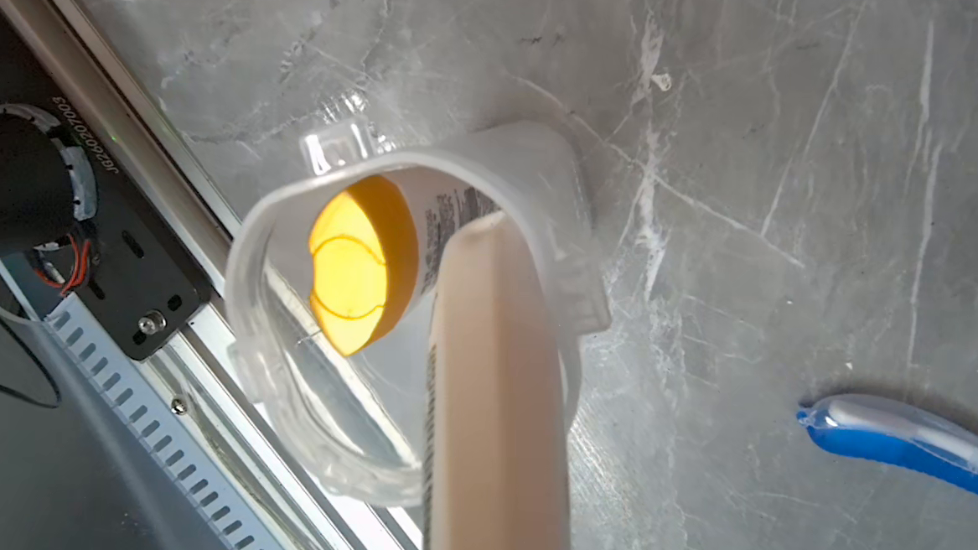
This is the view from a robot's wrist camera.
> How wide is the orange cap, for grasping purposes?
~0.026 meters
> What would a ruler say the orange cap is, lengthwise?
~0.039 meters
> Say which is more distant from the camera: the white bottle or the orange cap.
the orange cap
